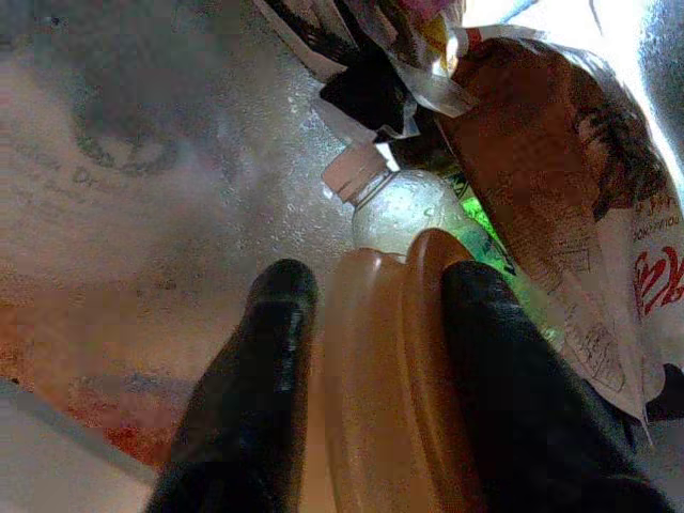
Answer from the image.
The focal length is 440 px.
* **the spot at pixel <373, 433> distance to camera:** 7.6 cm
* **depth at the tan lidded tub at <391, 364>:** 8.3 cm
* **distance camera to the spot at pixel <459, 373>:** 7.6 cm
* **depth to the spot at pixel <475, 273>:** 9.1 cm
* **the spot at pixel <419, 235> z distance from camera:** 11.1 cm
* **line length the tan lidded tub at <391, 364> to the spot at pixel <373, 433>:** 1.3 cm
